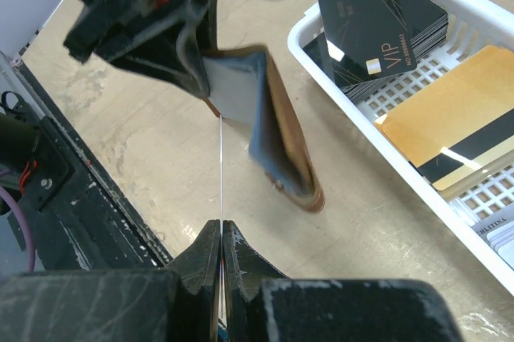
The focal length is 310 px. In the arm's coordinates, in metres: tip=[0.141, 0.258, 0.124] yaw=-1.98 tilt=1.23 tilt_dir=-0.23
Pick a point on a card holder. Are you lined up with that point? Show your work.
Card holder: at (234, 96)
Spot straight below the gripper: (288, 255)
Gap right in the picture ≈ -0.010 m
Gap up in the picture ≈ 0.104 m
Picture right, in the arm's axes = (cos(yaw), sin(yaw)) = (cos(-1.98), sin(-1.98)) = (-0.398, -0.917)
Picture up, in the arm's axes = (-sin(yaw), cos(yaw)) = (0.917, -0.398)
Move = gap right · picture right + gap up · picture up = -0.010 · (-0.398, -0.917) + 0.104 · (0.917, -0.398) = (0.099, -0.032) m
Target = tip + move = (0.141, 0.258) + (0.099, -0.032) = (0.240, 0.226) m
Distance to move = √(0.099² + (-0.032)²) = 0.104 m
Lined up (within 0.02 m)? 0.104 ≥ 0.02, so no
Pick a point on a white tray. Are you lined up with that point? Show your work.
White tray: at (484, 25)
Spot straight below the gripper: (288, 255)
Gap right in the picture ≈ 0.149 m
Gap up in the picture ≈ 0.130 m
Picture right, in the arm's axes = (cos(yaw), sin(yaw)) = (cos(-1.98), sin(-1.98)) = (-0.398, -0.917)
Picture up, in the arm's axes = (-sin(yaw), cos(yaw)) = (0.917, -0.398)
Move = gap right · picture right + gap up · picture up = 0.149 · (-0.398, -0.917) + 0.130 · (0.917, -0.398) = (0.060, -0.188) m
Target = tip + move = (0.141, 0.258) + (0.060, -0.188) = (0.201, 0.070) m
Distance to move = √(0.060² + (-0.188)²) = 0.197 m
Lined up (within 0.02 m)? 0.197 ≥ 0.02, so no
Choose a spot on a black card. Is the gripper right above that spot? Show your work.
Black card: at (368, 35)
Spot straight below the gripper: (288, 255)
Gap right in the picture ≈ 0.084 m
Gap up in the picture ≈ 0.148 m
Picture right, in the arm's axes = (cos(yaw), sin(yaw)) = (cos(-1.98), sin(-1.98)) = (-0.398, -0.917)
Picture up, in the arm's axes = (-sin(yaw), cos(yaw)) = (0.917, -0.398)
Move = gap right · picture right + gap up · picture up = 0.084 · (-0.398, -0.917) + 0.148 · (0.917, -0.398) = (0.102, -0.136) m
Target = tip + move = (0.141, 0.258) + (0.102, -0.136) = (0.243, 0.122) m
Distance to move = √(0.102² + (-0.136)²) = 0.170 m
Lined up (within 0.02 m)? 0.170 ≥ 0.02, so no
